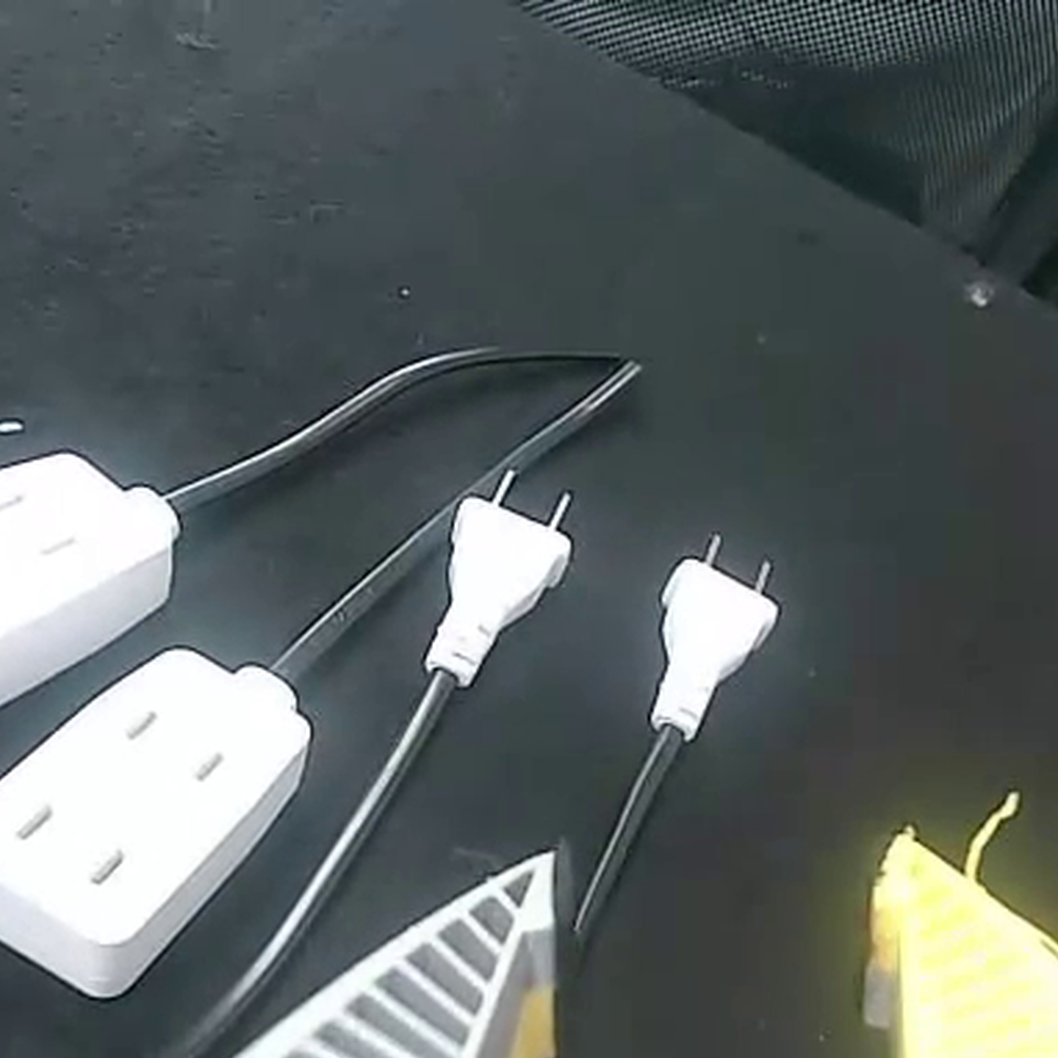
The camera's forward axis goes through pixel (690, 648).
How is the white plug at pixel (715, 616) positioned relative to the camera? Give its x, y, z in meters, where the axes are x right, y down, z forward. (0.006, -0.007, 0.259)
